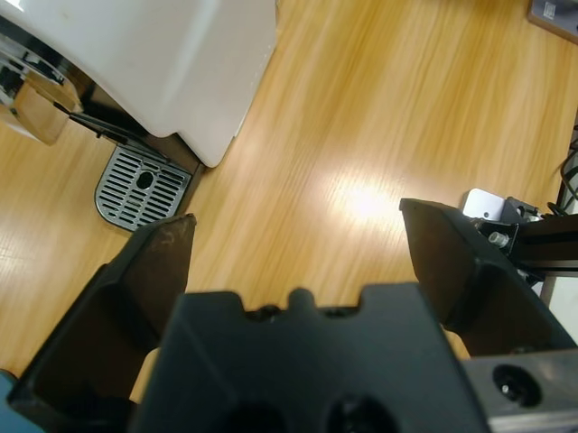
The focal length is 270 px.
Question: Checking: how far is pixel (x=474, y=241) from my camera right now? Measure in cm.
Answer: 8.0 centimeters

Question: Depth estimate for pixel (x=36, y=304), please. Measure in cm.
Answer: 28.1 centimeters

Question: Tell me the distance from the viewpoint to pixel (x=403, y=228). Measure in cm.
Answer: 30.3 centimeters

